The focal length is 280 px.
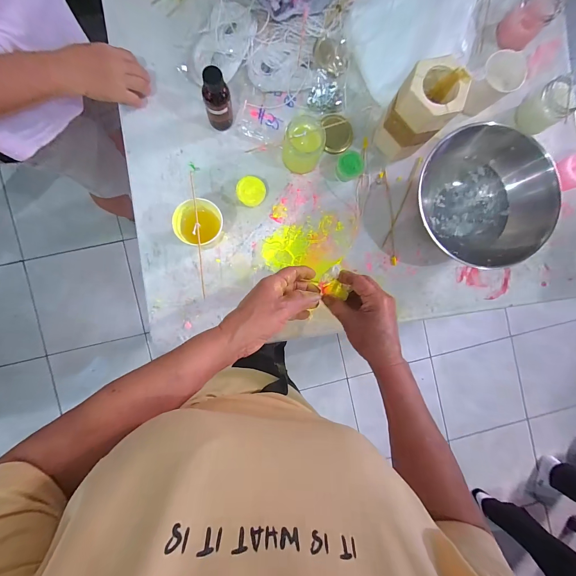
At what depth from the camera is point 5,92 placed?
1.212 ft

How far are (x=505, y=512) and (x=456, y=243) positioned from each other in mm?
1273

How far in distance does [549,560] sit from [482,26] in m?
1.59

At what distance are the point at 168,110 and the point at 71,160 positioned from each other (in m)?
0.25

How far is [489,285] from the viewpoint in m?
0.55

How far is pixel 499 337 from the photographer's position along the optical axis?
1.30 metres

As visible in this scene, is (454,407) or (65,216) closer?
(65,216)

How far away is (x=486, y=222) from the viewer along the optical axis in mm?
533

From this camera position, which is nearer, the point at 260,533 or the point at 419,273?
the point at 260,533

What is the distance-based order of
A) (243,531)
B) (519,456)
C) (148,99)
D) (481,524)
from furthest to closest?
(519,456) → (148,99) → (481,524) → (243,531)

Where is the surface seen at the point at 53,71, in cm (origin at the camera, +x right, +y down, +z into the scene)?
(-32.3, -29.8, 38.7)

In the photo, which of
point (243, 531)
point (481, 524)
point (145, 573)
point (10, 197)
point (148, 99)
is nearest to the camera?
point (145, 573)

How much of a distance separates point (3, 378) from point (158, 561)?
1582 mm

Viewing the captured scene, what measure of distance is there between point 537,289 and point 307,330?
0.47 m

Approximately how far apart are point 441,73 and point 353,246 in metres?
0.29

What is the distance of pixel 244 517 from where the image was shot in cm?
17.9

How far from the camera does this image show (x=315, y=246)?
0.54 m

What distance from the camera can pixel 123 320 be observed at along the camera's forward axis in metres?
1.25

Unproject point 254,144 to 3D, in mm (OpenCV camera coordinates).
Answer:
(-62, -268, 524)

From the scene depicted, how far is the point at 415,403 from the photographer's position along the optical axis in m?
0.35

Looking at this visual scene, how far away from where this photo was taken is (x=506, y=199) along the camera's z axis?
0.53 meters

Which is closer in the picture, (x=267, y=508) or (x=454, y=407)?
(x=267, y=508)

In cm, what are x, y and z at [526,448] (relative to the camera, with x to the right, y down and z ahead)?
(111.2, 74.8, 131.3)
